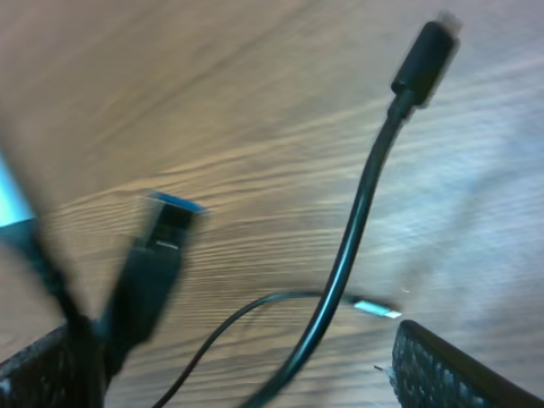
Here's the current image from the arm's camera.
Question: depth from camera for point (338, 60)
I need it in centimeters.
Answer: It's roughly 30.4cm from the lens.

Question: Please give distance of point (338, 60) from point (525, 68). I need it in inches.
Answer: About 5.0in, straight-line.

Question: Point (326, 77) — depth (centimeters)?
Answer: 30.7cm, roughly.

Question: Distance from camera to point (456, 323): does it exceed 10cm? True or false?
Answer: true

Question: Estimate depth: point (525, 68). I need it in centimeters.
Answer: Somewhere near 24.0cm.

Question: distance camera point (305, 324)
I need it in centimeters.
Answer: It's about 29.0cm away.

